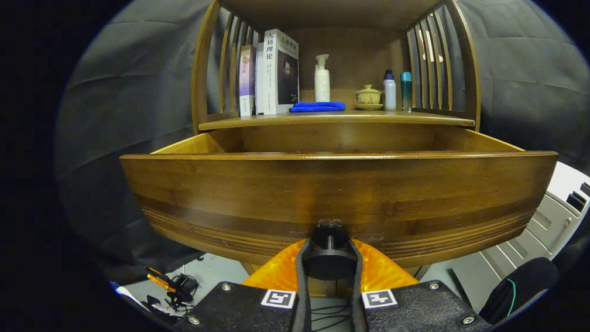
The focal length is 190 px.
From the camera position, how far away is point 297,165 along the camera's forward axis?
0.427 ft

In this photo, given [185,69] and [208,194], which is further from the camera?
[185,69]

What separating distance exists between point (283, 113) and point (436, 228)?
421 millimetres

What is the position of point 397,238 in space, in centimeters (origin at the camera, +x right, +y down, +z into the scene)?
(8.4, 7.3, 13.6)

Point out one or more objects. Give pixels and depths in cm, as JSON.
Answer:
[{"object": "countertop", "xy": [336, 117], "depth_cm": 28.4}]

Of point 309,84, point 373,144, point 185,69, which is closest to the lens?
point 373,144

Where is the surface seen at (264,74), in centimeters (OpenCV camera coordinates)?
(-8.4, -25.0, 41.2)

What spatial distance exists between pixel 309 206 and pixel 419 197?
0.274ft

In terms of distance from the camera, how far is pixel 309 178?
0.434ft

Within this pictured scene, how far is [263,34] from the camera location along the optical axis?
0.533 meters

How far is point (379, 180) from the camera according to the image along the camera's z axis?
121 mm

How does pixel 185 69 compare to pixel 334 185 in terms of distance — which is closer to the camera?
pixel 334 185

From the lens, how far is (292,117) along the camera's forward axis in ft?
0.993

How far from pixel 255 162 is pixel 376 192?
90 millimetres

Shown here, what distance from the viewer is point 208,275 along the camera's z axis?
2.703ft

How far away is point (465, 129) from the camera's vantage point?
0.775 ft

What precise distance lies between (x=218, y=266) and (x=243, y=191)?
1.075m

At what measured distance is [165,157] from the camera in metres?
0.159
